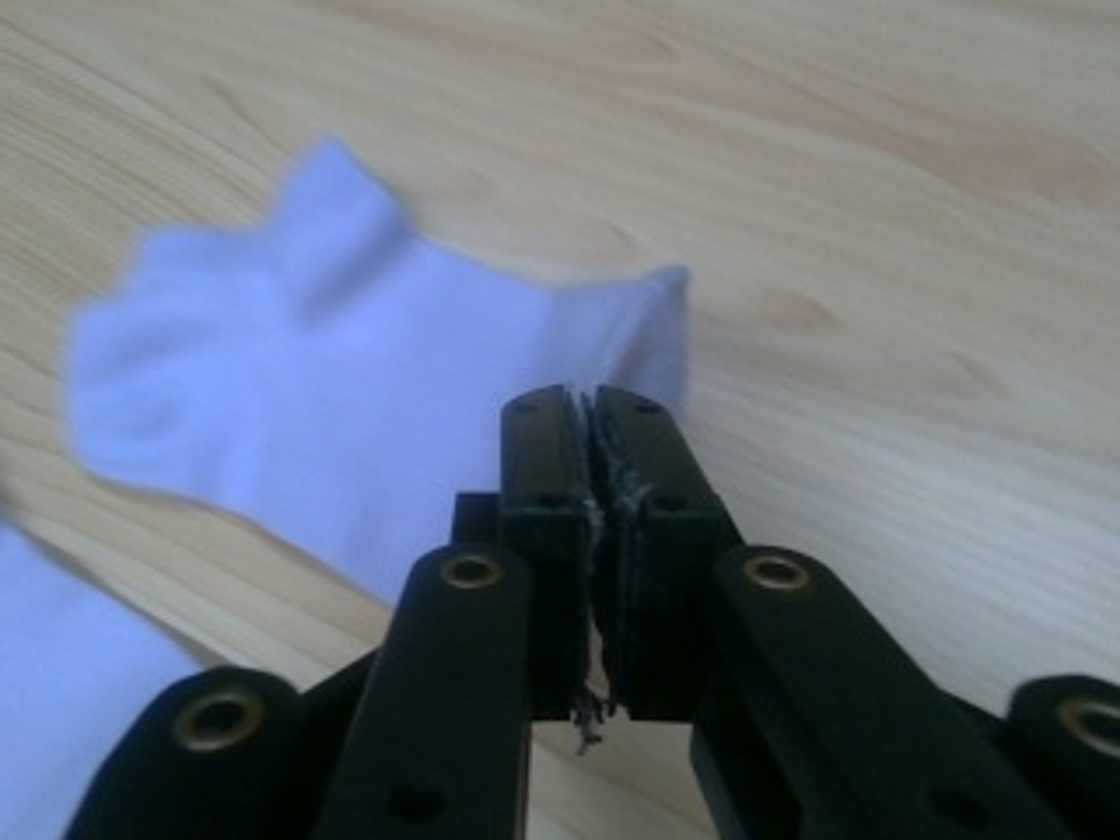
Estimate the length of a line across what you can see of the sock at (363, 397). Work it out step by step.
Actual size ≈ 8.3 cm
Edge pixels: (307, 552), (421, 240)
Size in pixels = √((421 - 307)² + (552 - 240)²) = 332 px
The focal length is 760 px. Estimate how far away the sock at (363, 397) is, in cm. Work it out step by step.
Depth = focal length × actual size / size in pixels = 760 × 8.3 / 332 = 19.0 cm
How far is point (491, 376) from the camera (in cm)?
18.0
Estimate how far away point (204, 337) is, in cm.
19.2
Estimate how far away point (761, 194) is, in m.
0.19
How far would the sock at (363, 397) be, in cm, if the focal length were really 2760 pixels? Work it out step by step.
Depth = focal length × actual size / size in pixels = 2760 × 8.3 / 332 = 69.0 cm
